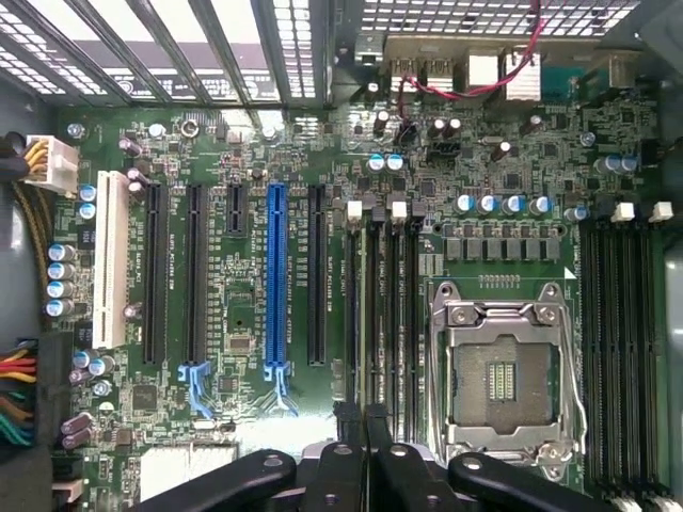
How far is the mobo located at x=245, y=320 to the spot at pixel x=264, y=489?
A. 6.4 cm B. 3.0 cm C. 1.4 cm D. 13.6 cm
D
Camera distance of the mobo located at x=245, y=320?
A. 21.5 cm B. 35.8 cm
A
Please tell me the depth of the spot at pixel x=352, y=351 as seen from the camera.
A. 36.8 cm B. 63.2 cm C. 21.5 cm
C
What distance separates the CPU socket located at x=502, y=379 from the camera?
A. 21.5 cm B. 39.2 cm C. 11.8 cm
A
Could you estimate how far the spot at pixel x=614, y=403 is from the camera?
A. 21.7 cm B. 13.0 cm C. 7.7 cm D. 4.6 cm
A
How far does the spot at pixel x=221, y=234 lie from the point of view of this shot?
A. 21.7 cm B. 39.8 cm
A
